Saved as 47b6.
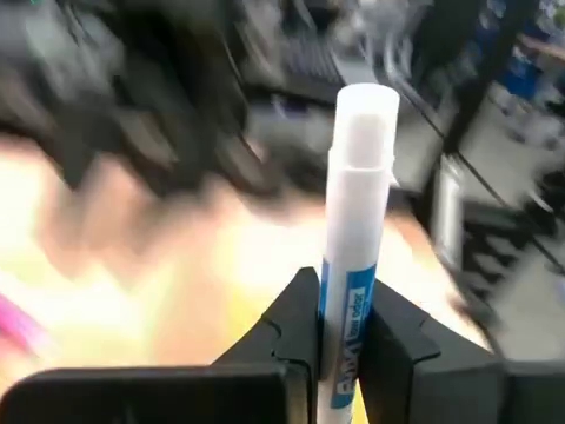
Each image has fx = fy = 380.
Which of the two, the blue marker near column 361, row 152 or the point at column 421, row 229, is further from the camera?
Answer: the point at column 421, row 229
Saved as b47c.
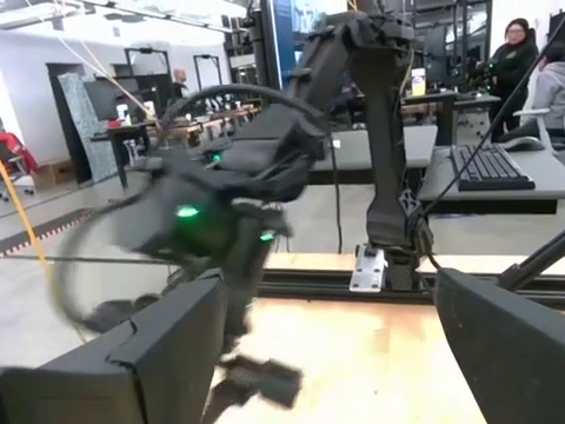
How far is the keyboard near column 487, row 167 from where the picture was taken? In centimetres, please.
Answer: about 94.2cm
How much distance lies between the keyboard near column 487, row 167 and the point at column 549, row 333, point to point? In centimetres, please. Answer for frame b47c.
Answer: about 100.4cm
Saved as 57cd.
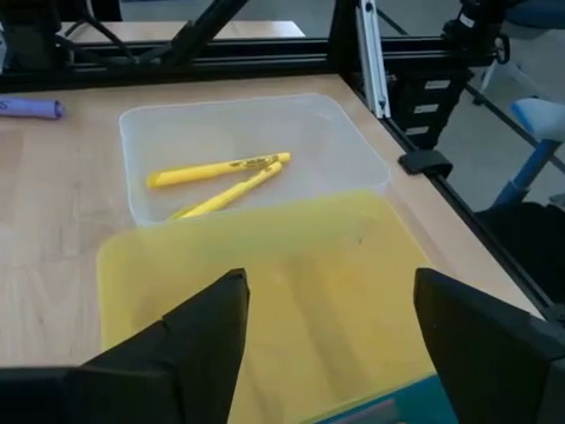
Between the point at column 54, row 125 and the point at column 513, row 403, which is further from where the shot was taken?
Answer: the point at column 54, row 125
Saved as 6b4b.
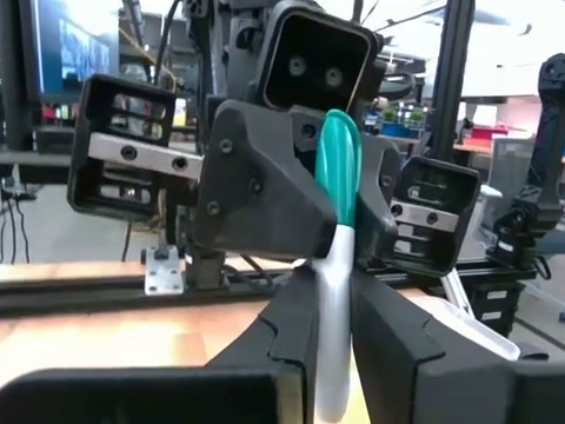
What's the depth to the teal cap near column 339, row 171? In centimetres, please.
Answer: about 11.1cm
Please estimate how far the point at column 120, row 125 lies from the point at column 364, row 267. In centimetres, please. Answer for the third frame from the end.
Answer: about 411.1cm
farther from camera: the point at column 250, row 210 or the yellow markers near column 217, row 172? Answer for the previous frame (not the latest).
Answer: the yellow markers near column 217, row 172
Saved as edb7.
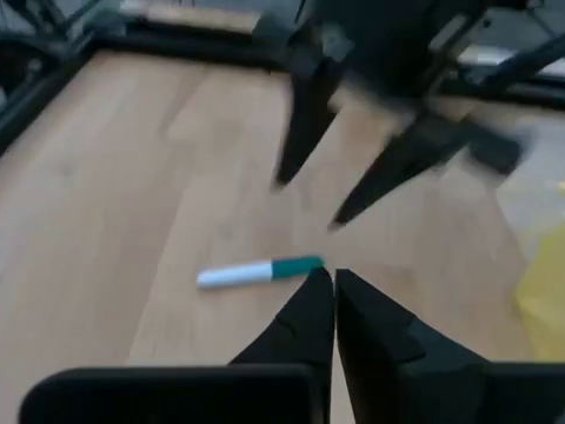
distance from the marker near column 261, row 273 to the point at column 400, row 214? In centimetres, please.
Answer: about 13.9cm
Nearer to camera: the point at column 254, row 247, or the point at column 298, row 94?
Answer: the point at column 298, row 94
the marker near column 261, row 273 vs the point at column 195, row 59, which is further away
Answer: the point at column 195, row 59
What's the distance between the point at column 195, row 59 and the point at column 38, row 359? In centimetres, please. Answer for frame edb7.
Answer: about 37.8cm
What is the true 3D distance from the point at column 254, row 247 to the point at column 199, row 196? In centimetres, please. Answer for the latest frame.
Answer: about 7.1cm
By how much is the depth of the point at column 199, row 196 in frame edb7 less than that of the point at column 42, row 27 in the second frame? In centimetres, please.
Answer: 492.0cm
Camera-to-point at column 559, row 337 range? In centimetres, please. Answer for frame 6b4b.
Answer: about 214.7cm
